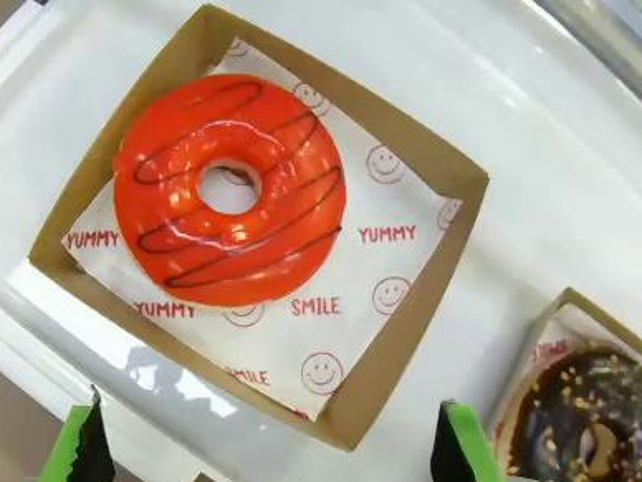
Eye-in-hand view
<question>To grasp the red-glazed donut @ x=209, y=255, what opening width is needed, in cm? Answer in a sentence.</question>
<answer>The red-glazed donut @ x=209, y=255 is roughly 8.7 centimeters across.</answer>
